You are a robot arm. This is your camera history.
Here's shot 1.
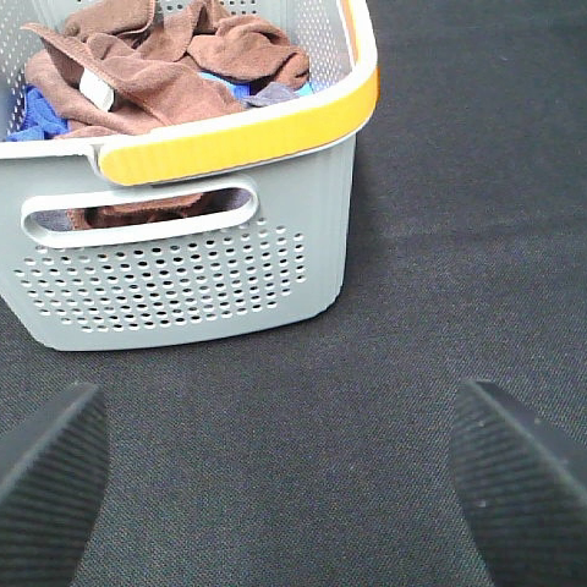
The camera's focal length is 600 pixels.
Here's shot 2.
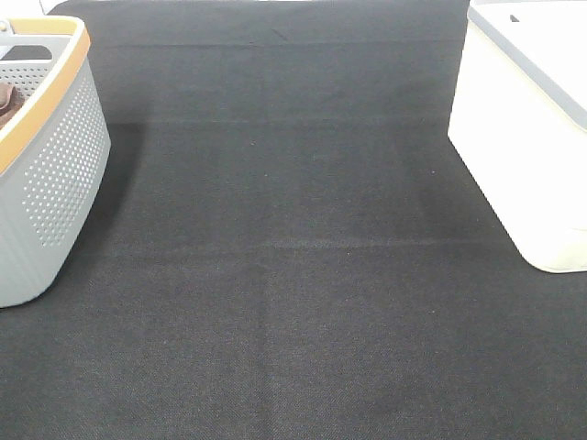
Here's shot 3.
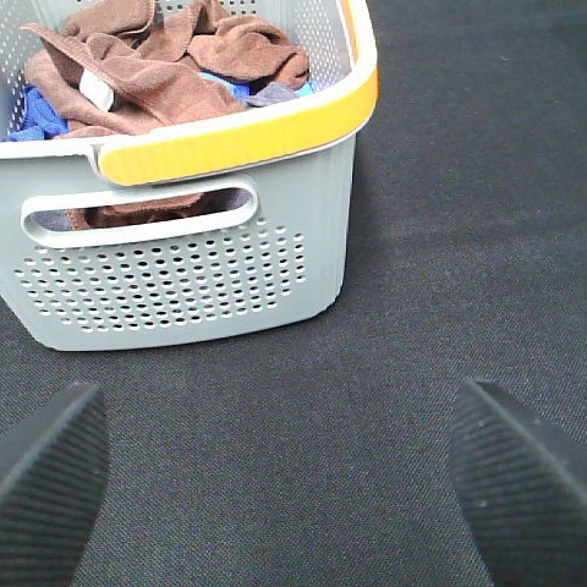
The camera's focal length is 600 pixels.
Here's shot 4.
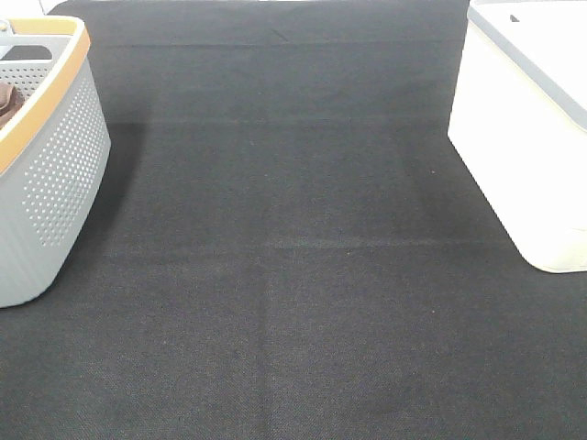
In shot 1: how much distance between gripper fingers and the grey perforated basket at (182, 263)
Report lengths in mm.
242mm
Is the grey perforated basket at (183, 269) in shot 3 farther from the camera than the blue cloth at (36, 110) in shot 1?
No
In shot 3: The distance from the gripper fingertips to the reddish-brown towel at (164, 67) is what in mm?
372mm
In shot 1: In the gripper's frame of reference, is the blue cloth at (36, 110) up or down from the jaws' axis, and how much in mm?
Up by 16mm
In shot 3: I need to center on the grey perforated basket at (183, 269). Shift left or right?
Left
